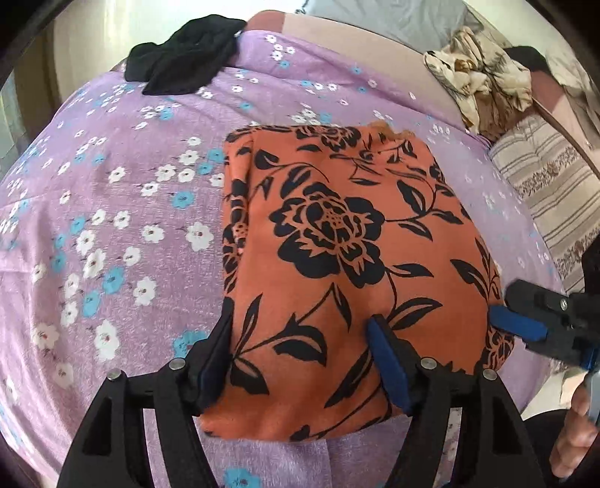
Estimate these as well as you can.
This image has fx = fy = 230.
[request] Distance of the spot at pixel [473, 178] from the lens? In cm, please.
[reply] 36.6cm
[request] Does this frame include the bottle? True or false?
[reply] False
[request] which is deeper the spot at pixel [160, 378] or the spot at pixel [133, 286]
[reply] The spot at pixel [133, 286]
